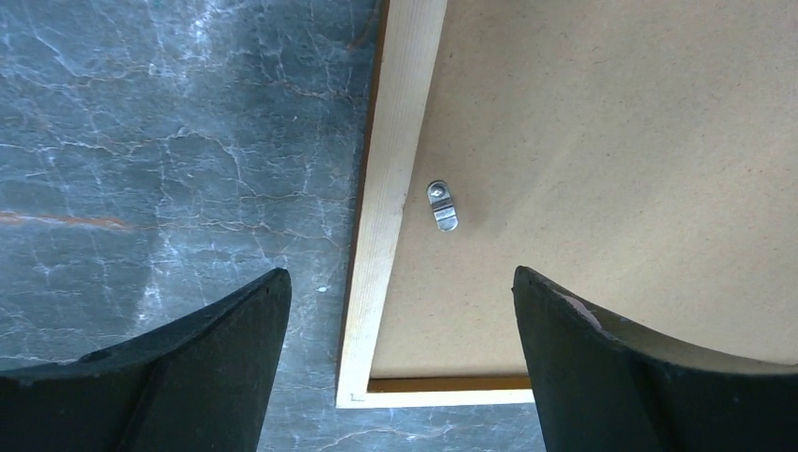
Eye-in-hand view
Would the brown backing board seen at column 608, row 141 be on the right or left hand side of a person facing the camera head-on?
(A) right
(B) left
(B) left
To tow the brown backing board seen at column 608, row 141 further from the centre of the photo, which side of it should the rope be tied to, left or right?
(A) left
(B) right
(B) right
